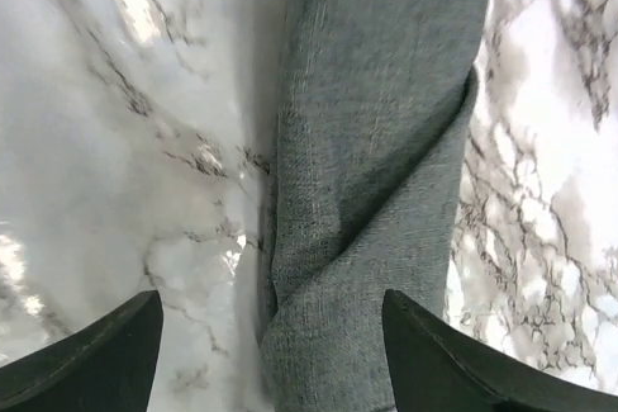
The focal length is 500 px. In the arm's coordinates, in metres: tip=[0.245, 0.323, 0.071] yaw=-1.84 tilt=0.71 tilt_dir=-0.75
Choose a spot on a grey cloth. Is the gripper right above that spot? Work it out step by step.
Grey cloth: at (386, 5)
Spot straight below the gripper: (225, 256)
Error right in the picture ≈ 0.045 m
Error up in the picture ≈ 0.087 m
Picture right, in the arm's axes = (cos(yaw), sin(yaw)) = (cos(-1.84), sin(-1.84)) = (-0.266, -0.964)
Picture up, in the arm's axes = (-sin(yaw), cos(yaw)) = (0.964, -0.266)
Move = error right × picture right + error up × picture up = 0.045 × (-0.266, -0.964) + 0.087 × (0.964, -0.266) = (0.072, -0.067) m
New position = tip + move = (0.245, 0.323) + (0.072, -0.067) = (0.317, 0.256) m
Length of the move = √(0.072² + (-0.067)²) = 0.098 m
Lined up (within 0.02 m)? 0.098 ≥ 0.02, so no
